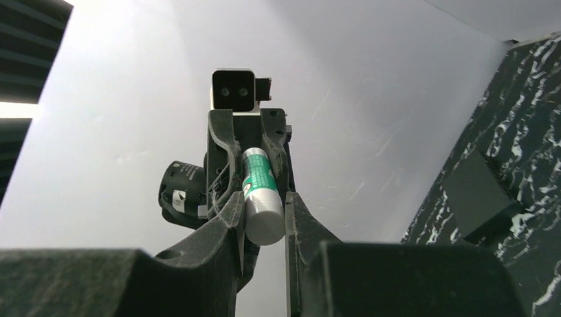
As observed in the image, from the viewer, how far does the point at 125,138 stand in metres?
0.739

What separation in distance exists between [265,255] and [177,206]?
510mm

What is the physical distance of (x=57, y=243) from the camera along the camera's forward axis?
77.6 cm

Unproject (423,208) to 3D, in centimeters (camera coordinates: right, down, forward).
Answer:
(34.1, 11.9, 70.4)

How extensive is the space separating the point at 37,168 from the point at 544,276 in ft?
3.407

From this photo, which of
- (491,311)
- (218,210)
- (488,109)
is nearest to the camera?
(491,311)

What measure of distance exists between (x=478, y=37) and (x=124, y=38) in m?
0.846

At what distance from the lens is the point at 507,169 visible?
0.521 m

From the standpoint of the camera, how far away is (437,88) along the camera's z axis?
2.381 ft

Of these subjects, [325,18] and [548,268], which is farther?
[325,18]

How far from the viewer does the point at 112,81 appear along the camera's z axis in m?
0.719

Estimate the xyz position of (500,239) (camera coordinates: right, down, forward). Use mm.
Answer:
(355, 131, 470)

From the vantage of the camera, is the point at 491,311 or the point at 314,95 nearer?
the point at 491,311

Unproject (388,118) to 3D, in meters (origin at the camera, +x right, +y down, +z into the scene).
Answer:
(0.268, -0.099, 0.733)

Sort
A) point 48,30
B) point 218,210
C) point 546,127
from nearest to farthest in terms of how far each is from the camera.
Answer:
point 218,210 < point 546,127 < point 48,30

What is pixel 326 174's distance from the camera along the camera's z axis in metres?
0.752

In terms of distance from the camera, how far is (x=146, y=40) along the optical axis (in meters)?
0.704

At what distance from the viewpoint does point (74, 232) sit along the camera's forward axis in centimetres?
77.3

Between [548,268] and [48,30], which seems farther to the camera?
[48,30]

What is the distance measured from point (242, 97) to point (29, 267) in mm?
278

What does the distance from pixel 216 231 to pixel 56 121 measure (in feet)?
2.761

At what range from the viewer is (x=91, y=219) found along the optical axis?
768mm

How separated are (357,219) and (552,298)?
16.87 inches
